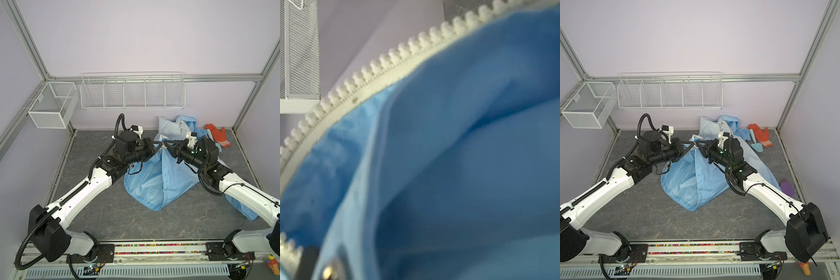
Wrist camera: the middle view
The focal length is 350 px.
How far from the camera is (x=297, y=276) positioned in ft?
0.264

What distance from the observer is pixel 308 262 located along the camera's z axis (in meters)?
0.085

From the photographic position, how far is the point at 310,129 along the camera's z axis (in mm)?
118

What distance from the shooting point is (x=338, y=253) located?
0.085 meters

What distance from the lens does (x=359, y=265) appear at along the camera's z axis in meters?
0.080

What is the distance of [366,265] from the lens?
0.080m

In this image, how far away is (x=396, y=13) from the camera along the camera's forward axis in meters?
0.779

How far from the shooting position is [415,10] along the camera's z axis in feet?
2.600

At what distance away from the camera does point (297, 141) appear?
0.119m
